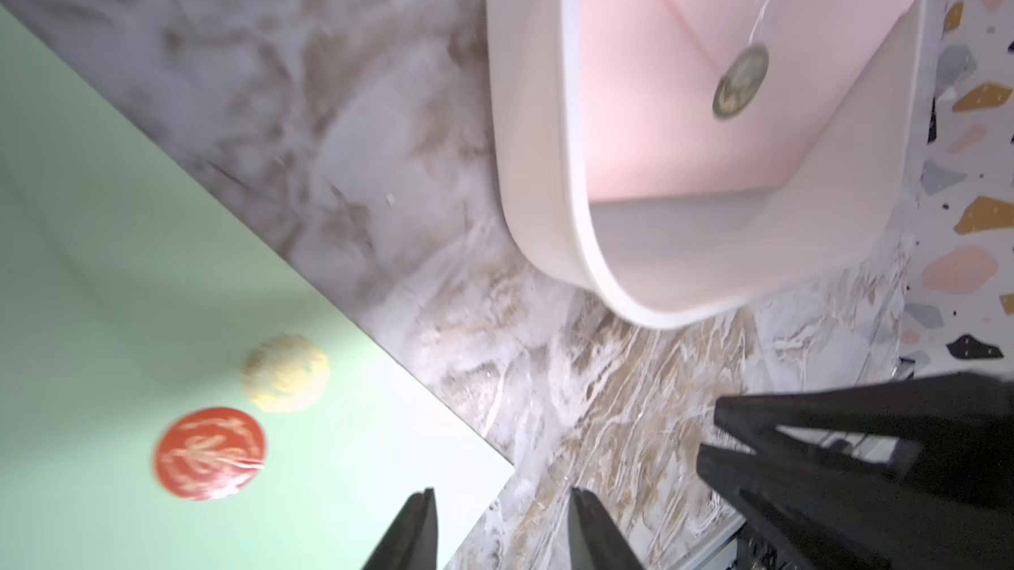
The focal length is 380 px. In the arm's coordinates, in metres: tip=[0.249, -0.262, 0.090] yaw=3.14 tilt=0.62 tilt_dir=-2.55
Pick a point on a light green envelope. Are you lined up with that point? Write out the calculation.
Light green envelope: at (144, 296)
Spot straight below the gripper: (417, 404)
Gap right in the image ~ -0.078 m
Gap up in the image ~ 0.048 m
Image right, in the arm's axes = (cos(yaw), sin(yaw)) = (cos(3.14), sin(3.14)) = (-1.000, 0.002)
Image up, in the arm's axes = (-sin(yaw), cos(yaw)) = (-0.002, -1.000)
Move = gap right * image right + gap up * image up = -0.078 * (-1.000, 0.002) + 0.048 * (-0.002, -1.000) = (0.078, -0.048) m
Target = tip + move = (0.249, -0.262) + (0.078, -0.048) = (0.327, -0.310) m
Length of the move = sqrt(0.078**2 + (-0.048)**2) = 0.092 m
Lined up (within 0.02 m)? 0.092 >= 0.02, so no
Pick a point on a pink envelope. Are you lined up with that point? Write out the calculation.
Pink envelope: at (673, 89)
Spot straight below the gripper: (417, 404)
Gap right in the image ~ 0.105 m
Gap up in the image ~ 0.120 m
Image right, in the arm's axes = (cos(yaw), sin(yaw)) = (cos(3.14), sin(3.14)) = (-1.000, 0.002)
Image up, in the arm's axes = (-sin(yaw), cos(yaw)) = (-0.002, -1.000)
Move = gap right * image right + gap up * image up = 0.105 * (-1.000, 0.002) + 0.120 * (-0.002, -1.000) = (-0.105, -0.120) m
Target = tip + move = (0.249, -0.262) + (-0.105, -0.120) = (0.144, -0.382) m
Length of the move = sqrt((-0.105)**2 + (-0.120)**2) = 0.159 m
Lined up (within 0.02 m)? 0.159 >= 0.02, so no
